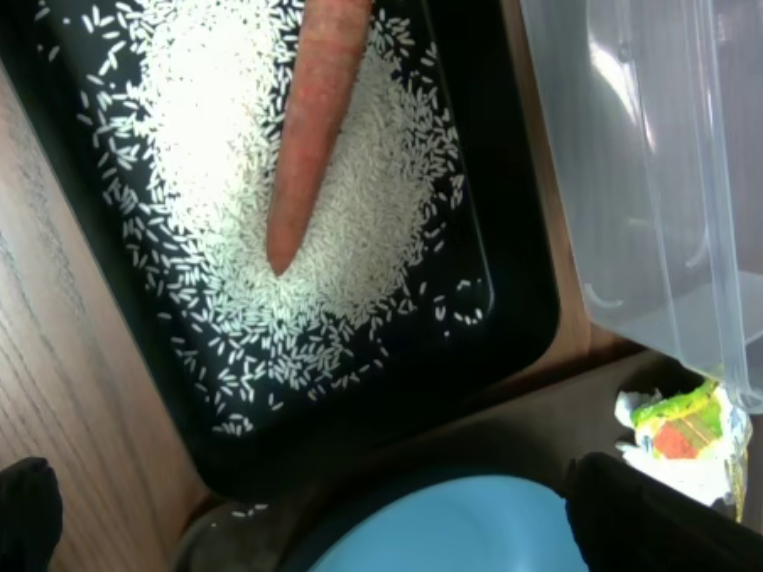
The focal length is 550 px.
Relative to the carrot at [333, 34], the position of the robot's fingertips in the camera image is lower.
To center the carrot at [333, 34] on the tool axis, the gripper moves 0.4 inches right and 2.7 inches up.
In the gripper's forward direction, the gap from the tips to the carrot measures 6.6 inches.
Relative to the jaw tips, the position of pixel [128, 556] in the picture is lower.
